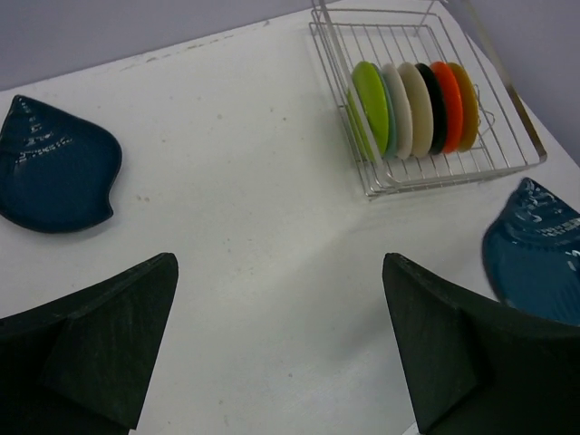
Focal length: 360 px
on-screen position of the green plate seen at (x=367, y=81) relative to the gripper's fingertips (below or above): Above.
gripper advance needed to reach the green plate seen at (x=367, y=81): 38.7 cm.
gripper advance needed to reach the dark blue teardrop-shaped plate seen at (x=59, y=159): 27.0 cm.
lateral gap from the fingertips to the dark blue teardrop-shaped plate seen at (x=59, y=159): Left: 29.7 cm.
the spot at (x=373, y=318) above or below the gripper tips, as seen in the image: Below.
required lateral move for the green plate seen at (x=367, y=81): Right.
